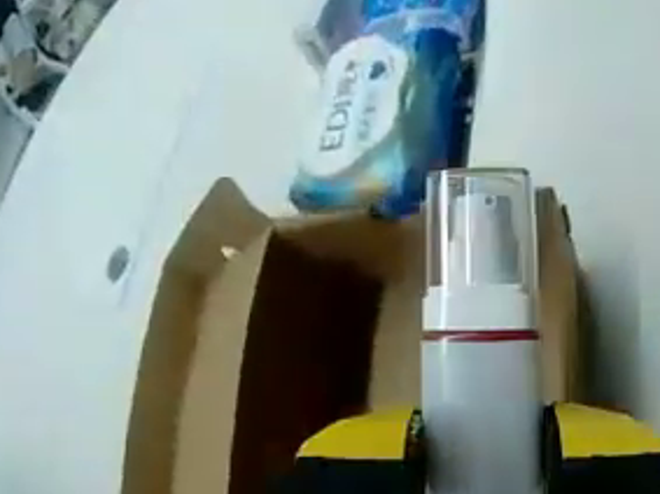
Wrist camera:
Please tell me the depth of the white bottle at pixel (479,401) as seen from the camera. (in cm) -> Roughly 10.1 cm.
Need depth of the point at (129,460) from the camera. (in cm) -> Roughly 32.5 cm.
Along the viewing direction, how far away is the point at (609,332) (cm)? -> Roughly 23.4 cm.
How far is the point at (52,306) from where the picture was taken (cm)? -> Roughly 55.7 cm.
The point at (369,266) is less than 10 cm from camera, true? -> No.
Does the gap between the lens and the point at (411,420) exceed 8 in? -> No.
